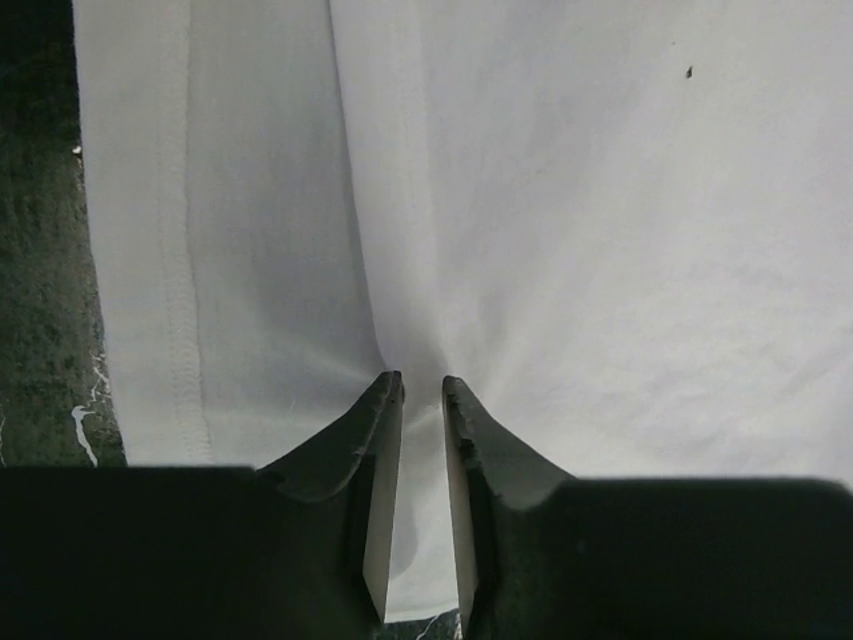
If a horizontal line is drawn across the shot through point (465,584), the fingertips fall above it.
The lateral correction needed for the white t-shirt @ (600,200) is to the right.
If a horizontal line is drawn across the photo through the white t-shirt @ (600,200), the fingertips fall below it.
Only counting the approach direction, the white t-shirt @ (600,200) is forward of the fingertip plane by 1.9 inches.
